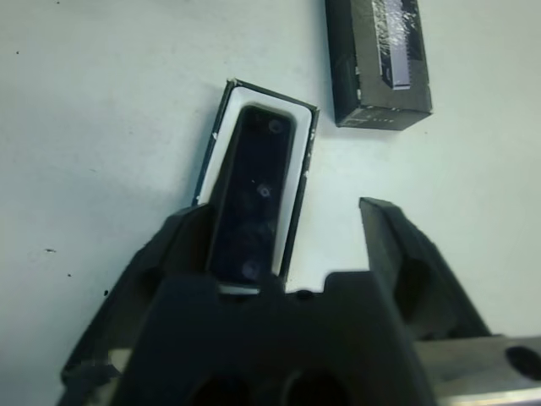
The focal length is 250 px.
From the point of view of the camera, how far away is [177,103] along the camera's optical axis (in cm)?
13.8

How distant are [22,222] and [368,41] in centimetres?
20.5

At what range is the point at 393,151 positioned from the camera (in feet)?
0.582

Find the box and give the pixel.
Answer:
[221,127]

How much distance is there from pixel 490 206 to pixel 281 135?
0.186 meters

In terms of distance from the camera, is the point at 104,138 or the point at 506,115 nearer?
the point at 104,138

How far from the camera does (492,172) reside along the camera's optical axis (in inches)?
8.01

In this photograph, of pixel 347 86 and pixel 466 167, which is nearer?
pixel 347 86

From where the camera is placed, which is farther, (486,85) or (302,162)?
(486,85)

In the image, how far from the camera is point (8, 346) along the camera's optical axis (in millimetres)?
108

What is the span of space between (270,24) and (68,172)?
14.5 cm

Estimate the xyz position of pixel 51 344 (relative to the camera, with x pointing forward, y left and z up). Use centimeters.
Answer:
(11.3, 10.6, -5.9)

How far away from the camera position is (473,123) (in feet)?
0.660

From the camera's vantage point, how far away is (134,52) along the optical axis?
0.134 meters

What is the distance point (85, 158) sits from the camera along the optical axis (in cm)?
12.4

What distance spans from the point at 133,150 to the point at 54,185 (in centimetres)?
3.9

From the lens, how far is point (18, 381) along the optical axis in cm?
10.8

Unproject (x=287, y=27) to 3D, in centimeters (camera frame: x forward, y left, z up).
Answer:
(16.1, -0.6, 12.2)
